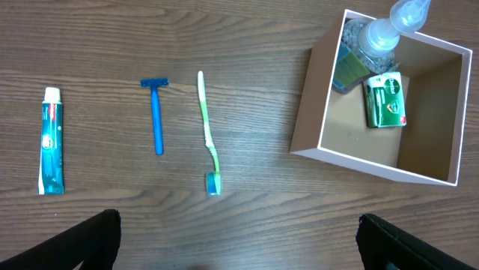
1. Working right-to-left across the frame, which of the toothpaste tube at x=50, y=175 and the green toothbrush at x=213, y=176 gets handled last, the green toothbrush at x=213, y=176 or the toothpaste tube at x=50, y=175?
The toothpaste tube.
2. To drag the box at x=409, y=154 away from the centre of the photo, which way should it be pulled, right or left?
Right.
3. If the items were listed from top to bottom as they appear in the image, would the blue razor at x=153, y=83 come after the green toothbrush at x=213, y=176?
No.
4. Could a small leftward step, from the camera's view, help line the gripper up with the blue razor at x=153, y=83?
Yes.
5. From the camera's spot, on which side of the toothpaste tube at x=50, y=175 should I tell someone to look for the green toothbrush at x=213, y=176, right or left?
Right.
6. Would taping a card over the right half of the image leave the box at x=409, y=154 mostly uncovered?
No.
